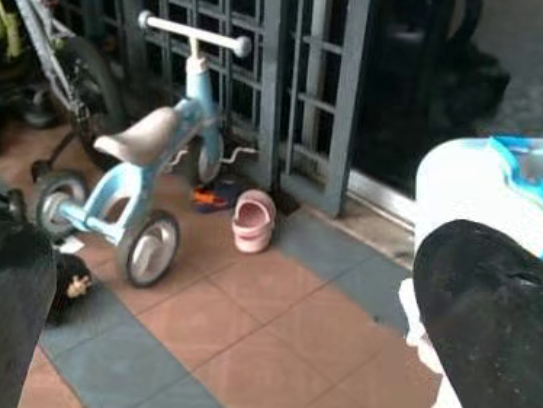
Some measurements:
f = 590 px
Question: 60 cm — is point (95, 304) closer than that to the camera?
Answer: No.

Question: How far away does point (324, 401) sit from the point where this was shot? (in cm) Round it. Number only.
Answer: 105

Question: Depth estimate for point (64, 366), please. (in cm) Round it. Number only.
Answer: 106

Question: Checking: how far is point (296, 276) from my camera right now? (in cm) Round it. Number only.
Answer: 128

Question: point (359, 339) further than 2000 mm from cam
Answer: No.

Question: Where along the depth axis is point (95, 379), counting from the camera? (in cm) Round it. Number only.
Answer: 105

